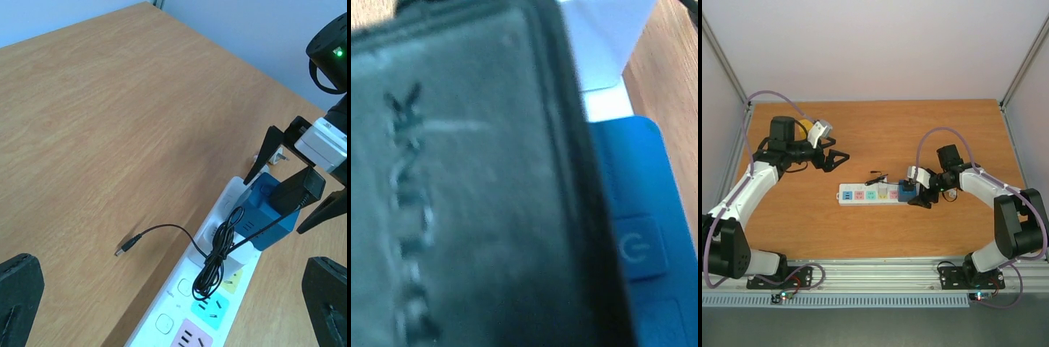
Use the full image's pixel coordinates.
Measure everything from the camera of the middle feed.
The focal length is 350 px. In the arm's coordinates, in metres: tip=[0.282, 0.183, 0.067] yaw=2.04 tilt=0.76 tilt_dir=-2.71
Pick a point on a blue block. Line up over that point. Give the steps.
Blue block: at (647, 273)
Spot straight below the gripper: (527, 309)
Error right in the picture ~ 0.021 m
Error up in the picture ~ 0.008 m
Picture right, in the arm's axes = (cos(yaw), sin(yaw)) = (cos(2.04), sin(2.04)) = (-0.452, 0.892)
Picture up, in the arm's axes = (-sin(yaw), cos(yaw)) = (-0.892, -0.452)
Move = error right * picture right + error up * picture up = 0.021 * (-0.452, 0.892) + 0.008 * (-0.892, -0.452) = (-0.017, 0.015) m
Goal = tip + move = (0.282, 0.183) + (-0.017, 0.015) = (0.265, 0.198) m
Distance to move = sqrt((-0.017)**2 + 0.015**2) = 0.023 m
Lined up before the move (within 0.02 m)? 0.023 >= 0.02, so no
